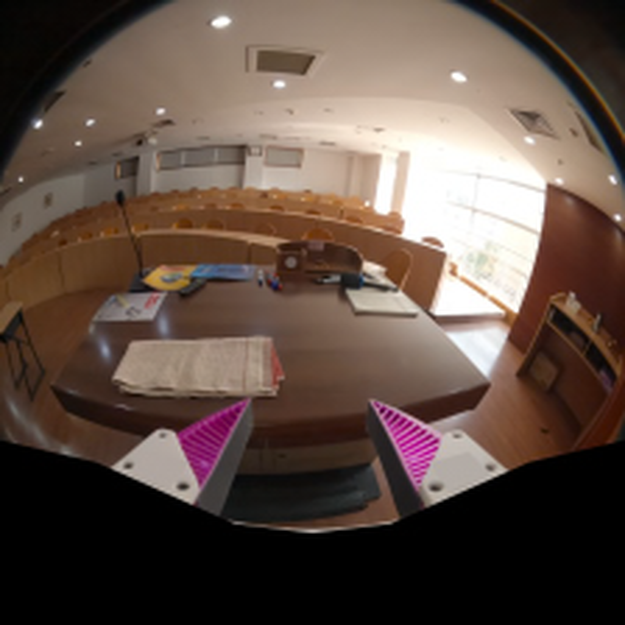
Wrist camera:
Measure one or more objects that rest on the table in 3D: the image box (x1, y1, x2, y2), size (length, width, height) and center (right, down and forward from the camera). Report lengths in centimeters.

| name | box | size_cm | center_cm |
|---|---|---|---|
| folded beige towel | [112, 338, 276, 396] | [38.4, 17.2, 2.0] | [-27.4, 12.1, 49.8] |

